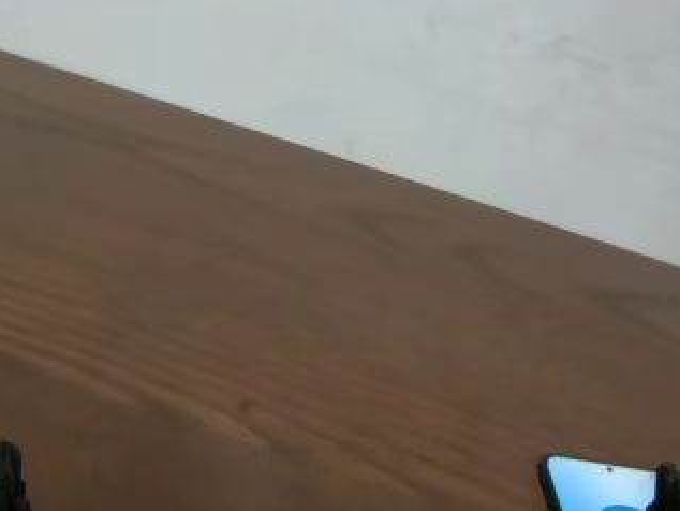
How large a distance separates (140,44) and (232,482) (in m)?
0.432

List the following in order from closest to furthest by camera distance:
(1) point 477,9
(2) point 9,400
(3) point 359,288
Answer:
1. (2) point 9,400
2. (3) point 359,288
3. (1) point 477,9

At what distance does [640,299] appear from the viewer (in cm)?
54.0

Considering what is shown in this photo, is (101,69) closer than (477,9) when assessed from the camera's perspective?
No

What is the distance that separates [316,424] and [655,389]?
235 millimetres

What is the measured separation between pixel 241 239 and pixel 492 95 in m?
0.252

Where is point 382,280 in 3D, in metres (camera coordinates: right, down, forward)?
(0.029, 0.017, 0.466)

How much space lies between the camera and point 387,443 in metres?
0.341

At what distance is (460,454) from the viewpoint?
0.346m

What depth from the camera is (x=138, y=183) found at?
49.1 cm

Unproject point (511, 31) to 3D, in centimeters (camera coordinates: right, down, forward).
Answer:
(13.5, -17.7, 55.0)

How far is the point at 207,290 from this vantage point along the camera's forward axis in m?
0.407

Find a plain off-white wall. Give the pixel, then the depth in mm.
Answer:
(556, 52), 551 mm

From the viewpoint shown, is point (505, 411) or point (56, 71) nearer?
point (505, 411)

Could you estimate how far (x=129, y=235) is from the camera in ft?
1.422

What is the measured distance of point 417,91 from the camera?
58.3cm

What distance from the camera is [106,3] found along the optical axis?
0.591 meters

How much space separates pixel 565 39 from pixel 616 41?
39 millimetres
